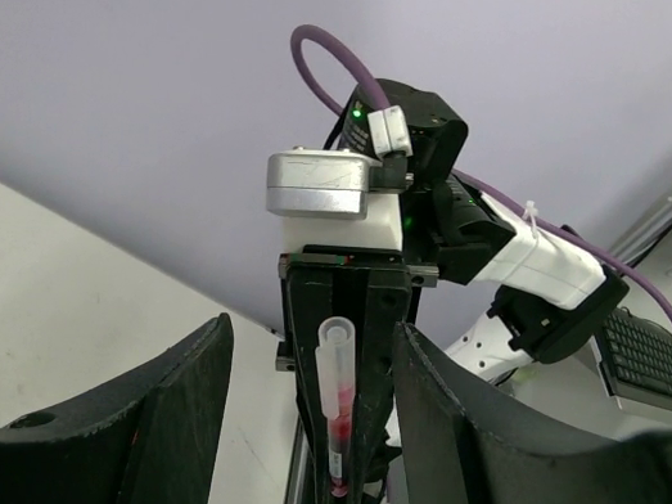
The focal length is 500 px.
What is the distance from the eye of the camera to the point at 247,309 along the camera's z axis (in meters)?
0.912

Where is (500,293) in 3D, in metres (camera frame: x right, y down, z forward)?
(0.184, 0.047, 0.562)

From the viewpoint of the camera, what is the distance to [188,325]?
2.505 ft

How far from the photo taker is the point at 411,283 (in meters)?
0.257

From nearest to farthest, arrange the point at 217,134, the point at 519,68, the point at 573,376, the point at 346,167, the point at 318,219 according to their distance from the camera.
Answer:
the point at 346,167
the point at 318,219
the point at 519,68
the point at 217,134
the point at 573,376

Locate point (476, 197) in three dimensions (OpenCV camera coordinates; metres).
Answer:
(0.108, -0.042, 0.390)

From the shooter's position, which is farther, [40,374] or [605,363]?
[605,363]

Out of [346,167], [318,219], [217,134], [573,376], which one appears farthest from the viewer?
[573,376]

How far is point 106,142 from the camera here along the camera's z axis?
774mm

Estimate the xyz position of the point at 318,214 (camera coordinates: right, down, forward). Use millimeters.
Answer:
(-8, -16, 217)

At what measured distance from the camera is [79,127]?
0.765 metres

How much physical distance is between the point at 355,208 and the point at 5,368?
532mm

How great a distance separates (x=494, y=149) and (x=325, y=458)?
618 millimetres

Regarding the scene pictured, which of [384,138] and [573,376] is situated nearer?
[384,138]

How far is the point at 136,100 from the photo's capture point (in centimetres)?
74.1

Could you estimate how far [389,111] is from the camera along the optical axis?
0.714 ft

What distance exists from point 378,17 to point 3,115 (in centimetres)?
57.8

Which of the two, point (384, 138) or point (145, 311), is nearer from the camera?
point (384, 138)

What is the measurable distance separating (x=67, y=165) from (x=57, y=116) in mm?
77

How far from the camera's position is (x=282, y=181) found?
20.6 cm

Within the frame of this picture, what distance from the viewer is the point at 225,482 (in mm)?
602

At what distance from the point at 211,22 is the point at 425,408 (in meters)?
0.705

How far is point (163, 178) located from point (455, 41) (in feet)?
1.565
